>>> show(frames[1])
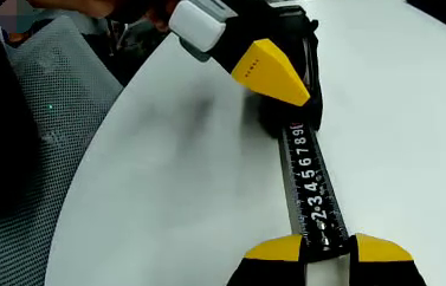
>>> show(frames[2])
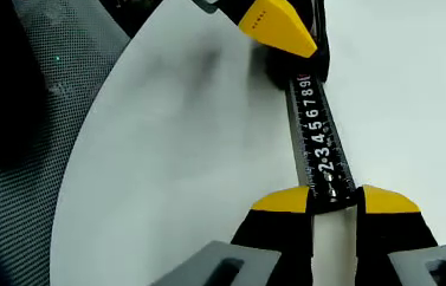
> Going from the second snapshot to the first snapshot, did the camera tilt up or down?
up
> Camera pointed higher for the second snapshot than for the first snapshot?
no
